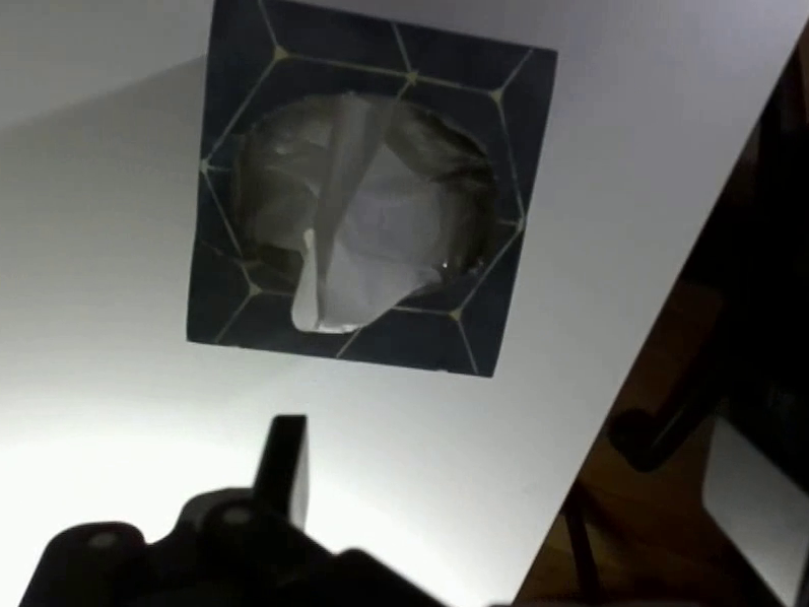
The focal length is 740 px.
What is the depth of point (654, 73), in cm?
37.8
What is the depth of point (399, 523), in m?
0.427
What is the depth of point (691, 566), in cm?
139.8
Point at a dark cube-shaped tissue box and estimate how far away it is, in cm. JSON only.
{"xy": [292, 50], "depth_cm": 25.0}
